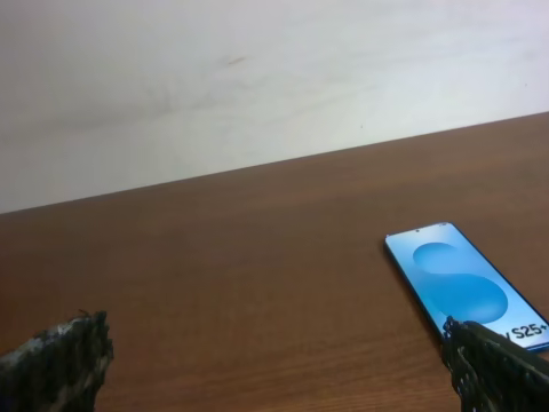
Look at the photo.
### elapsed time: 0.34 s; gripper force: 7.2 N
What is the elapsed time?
0.34 s

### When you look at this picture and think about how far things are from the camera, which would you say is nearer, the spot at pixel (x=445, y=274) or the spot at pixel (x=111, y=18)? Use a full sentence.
Comparing how far the spot at pixel (x=445, y=274) and the spot at pixel (x=111, y=18) are from the camera, the nearer is the spot at pixel (x=445, y=274).

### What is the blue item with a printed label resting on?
It is resting on the brown wooden surface.

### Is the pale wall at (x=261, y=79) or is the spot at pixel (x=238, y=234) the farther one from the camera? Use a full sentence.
In this photo, of the pale wall at (x=261, y=79) and the spot at pixel (x=238, y=234), the more distant one is the pale wall at (x=261, y=79).

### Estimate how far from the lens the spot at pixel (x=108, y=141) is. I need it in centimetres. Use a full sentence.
In this image, the depth of the spot at pixel (x=108, y=141) is roughly 61.0 centimeters.

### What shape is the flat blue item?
A rectangle

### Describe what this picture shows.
A brown wooden surface against a pale wall, with a blue phone-like item marked S25+ on the right and dark gripper fingers at the bottom corners.

